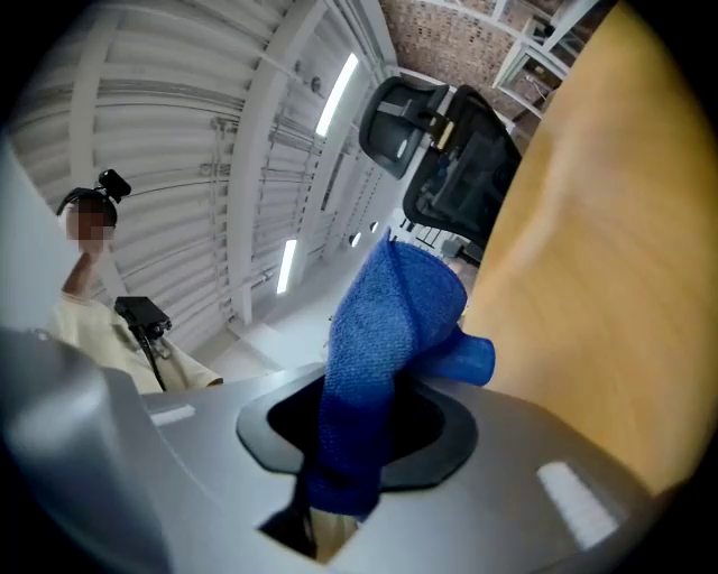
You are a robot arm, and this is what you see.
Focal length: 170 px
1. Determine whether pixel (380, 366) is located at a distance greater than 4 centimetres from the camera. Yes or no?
yes
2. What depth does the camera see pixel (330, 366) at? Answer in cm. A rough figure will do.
7 centimetres
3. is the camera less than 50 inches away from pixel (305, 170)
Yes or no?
no
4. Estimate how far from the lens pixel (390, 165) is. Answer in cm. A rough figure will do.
44 centimetres
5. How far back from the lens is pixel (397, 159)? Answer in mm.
417 millimetres
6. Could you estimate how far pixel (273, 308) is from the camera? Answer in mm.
3531 millimetres
